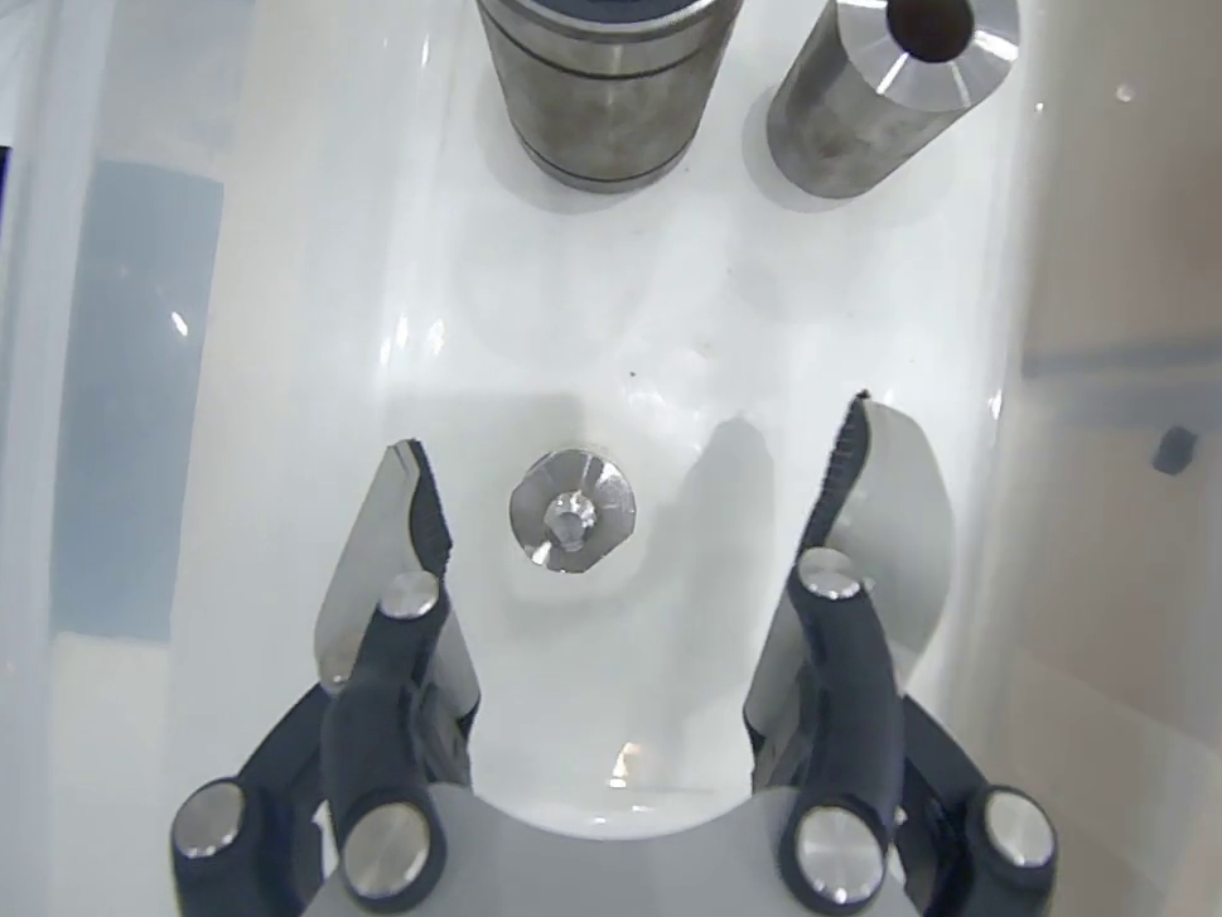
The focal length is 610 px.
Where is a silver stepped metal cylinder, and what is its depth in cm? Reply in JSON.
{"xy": [916, 33], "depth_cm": 12.1}
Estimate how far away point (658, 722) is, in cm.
17.3
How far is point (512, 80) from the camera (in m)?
0.12
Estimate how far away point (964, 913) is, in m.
0.06
